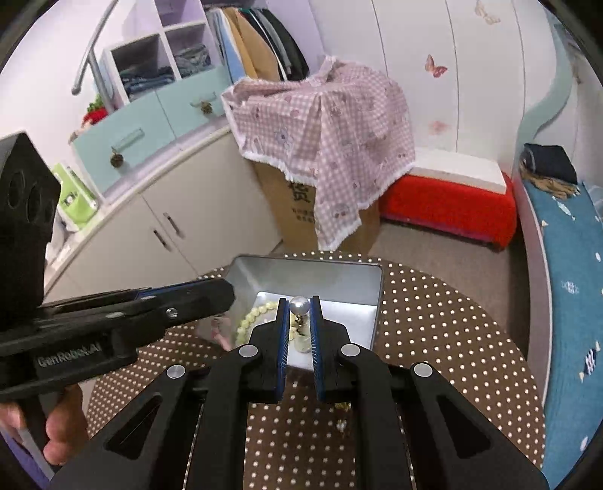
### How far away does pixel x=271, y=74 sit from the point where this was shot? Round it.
90 centimetres

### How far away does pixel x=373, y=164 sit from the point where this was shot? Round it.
88 centimetres

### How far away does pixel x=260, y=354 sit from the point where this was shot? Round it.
8 centimetres

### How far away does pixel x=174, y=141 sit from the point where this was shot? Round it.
78 centimetres

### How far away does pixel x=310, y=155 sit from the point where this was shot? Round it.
72 centimetres

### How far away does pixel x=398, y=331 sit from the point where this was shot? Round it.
20 centimetres

